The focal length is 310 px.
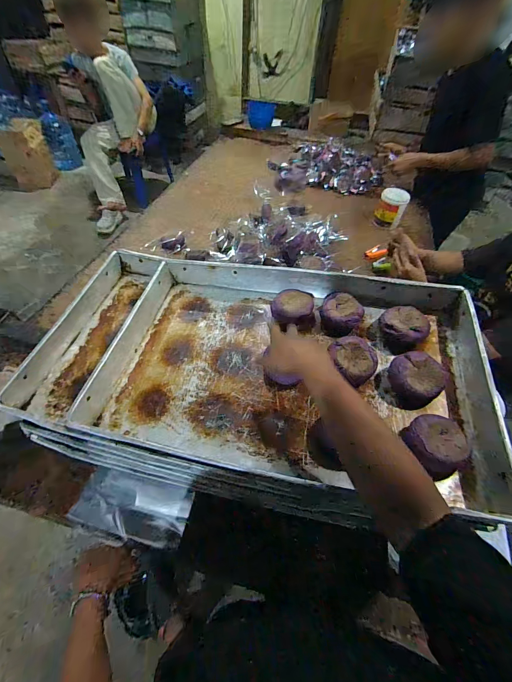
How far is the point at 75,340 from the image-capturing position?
2.032 ft

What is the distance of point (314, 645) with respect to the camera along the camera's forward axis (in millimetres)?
446

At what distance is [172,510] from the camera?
606mm

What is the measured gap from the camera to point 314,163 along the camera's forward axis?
1547mm

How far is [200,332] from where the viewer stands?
632 millimetres

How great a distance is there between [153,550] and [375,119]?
2.137 m

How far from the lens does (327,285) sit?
2.110ft

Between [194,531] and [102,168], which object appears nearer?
[194,531]

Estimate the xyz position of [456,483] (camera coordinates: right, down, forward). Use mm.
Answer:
(277, 197, 427)

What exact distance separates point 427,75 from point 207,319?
1.660 m

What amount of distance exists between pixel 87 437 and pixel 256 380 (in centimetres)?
27.8

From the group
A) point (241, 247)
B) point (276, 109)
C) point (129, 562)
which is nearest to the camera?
point (129, 562)

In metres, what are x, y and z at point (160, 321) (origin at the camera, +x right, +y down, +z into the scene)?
(-0.203, -0.042, 0.658)

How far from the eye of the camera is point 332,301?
61.4 centimetres

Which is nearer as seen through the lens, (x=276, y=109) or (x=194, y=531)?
(x=194, y=531)

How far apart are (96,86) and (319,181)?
5.834 feet

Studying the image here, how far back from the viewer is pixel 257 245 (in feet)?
3.188

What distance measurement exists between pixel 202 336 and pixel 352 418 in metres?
0.362

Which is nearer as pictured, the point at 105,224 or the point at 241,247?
the point at 241,247

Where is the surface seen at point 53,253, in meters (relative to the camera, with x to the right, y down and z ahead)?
(-1.382, -0.595, 2.109)

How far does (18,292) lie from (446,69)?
241.6cm

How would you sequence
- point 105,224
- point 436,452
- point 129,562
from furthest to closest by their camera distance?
point 105,224 → point 129,562 → point 436,452

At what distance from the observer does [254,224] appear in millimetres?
1102
